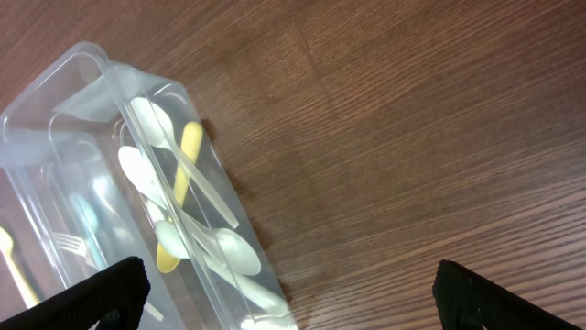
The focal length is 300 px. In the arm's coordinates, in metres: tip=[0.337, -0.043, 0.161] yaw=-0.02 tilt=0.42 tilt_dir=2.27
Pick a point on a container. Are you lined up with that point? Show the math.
Container: pixel (74, 118)
Going straight down, the gripper lands at: (347, 182)
Gap right in the image ≈ -0.266 m
Gap up in the image ≈ 0.056 m
Image right, in the arm's axes = (cos(yaw), sin(yaw)) = (cos(-0.02), sin(-0.02)) = (1.000, -0.020)
Image up, in the arm's axes = (-sin(yaw), cos(yaw)) = (0.020, 1.000)
Move = gap right × image right + gap up × image up = -0.266 × (1.000, -0.020) + 0.056 × (0.020, 1.000) = (-0.265, 0.061) m
New position = tip + move = (0.337, -0.043) + (-0.265, 0.061) = (0.072, 0.018) m
Length of the move = √((-0.265)² + 0.061²) = 0.272 m
Lined up (within 0.02 m)? 0.272 ≥ 0.02, so no
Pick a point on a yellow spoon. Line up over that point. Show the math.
Yellow spoon: pixel (168, 261)
Going straight down, the gripper lands at: (347, 182)
Gap right in the image ≈ -0.180 m
Gap up in the image ≈ -0.092 m
Image right, in the arm's axes = (cos(yaw), sin(yaw)) = (cos(-0.02), sin(-0.02)) = (1.000, -0.020)
Image up, in the arm's axes = (-sin(yaw), cos(yaw)) = (0.020, 1.000)
Move = gap right × image right + gap up × image up = -0.180 × (1.000, -0.020) + (-0.092) × (0.020, 1.000) = (-0.182, -0.088) m
New position = tip + move = (0.337, -0.043) + (-0.182, -0.088) = (0.155, -0.131) m
Length of the move = √((-0.182)² + (-0.088)²) = 0.202 m
Lined up before the move (within 0.02 m)? 0.202 ≥ 0.02, so no
